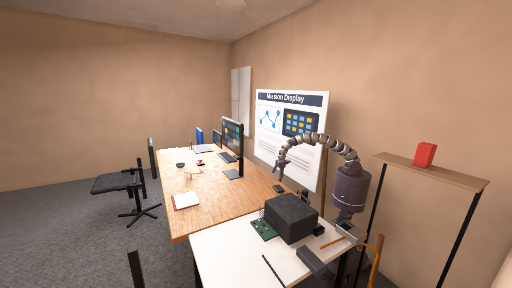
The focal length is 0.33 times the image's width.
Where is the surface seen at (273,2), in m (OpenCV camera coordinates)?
(0.214, -1.731, 2.240)

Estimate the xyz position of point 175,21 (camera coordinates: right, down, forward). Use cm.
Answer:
(-131.7, -200.4, 299.5)

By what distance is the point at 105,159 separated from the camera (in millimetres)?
3673

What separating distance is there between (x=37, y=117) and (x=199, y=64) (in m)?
2.919

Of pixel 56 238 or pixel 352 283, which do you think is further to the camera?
pixel 56 238

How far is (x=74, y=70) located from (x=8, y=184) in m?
2.214

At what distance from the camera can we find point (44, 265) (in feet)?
6.097

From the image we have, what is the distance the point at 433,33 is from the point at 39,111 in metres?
5.198

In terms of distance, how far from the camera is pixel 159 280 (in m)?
1.749

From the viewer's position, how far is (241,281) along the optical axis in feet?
3.342

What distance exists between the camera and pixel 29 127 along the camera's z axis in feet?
9.958

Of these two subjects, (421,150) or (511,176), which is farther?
(511,176)

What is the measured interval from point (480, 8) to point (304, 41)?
1543 millimetres

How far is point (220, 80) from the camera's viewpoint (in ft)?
14.484

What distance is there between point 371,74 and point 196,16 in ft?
8.427

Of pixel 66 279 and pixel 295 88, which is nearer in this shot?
pixel 66 279

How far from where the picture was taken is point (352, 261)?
1.787 m

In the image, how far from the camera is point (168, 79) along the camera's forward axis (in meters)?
3.862

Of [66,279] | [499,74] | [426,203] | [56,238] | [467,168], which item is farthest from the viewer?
[56,238]

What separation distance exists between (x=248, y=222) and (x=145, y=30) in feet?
13.041

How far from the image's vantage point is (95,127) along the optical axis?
3.464 meters

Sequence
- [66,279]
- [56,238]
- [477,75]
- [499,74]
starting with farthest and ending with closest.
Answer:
[56,238] → [66,279] → [477,75] → [499,74]

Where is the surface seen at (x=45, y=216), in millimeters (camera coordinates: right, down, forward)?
(-2921, 1006, 2540)
